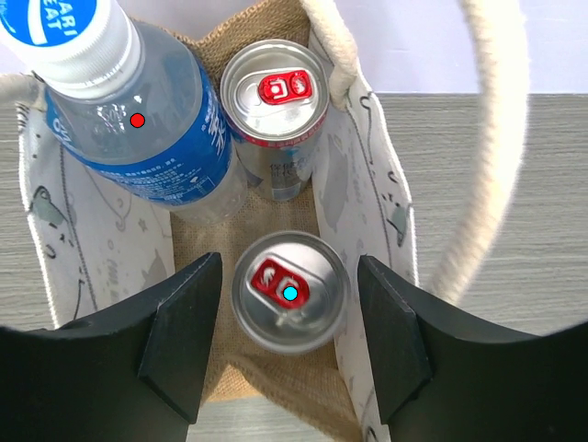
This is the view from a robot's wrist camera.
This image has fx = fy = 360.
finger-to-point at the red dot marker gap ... 3 inches
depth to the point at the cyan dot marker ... 6 inches
